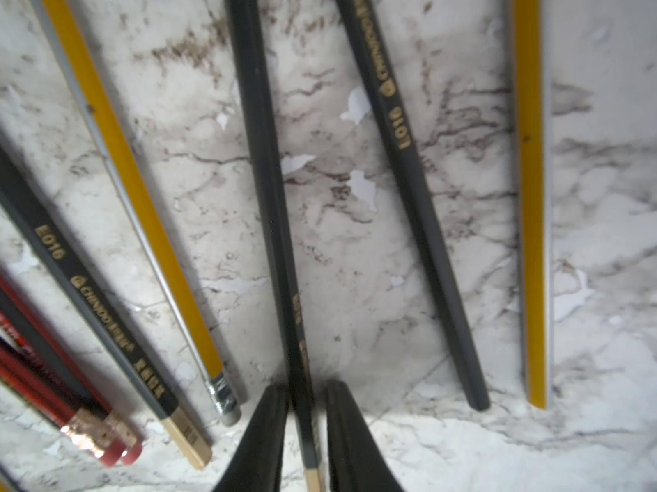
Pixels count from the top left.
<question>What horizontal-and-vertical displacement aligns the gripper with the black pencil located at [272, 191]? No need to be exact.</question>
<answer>1 cm to the left / 7 cm up</answer>
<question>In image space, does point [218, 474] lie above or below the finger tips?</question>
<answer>below</answer>
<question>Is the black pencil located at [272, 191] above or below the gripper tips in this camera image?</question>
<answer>above</answer>
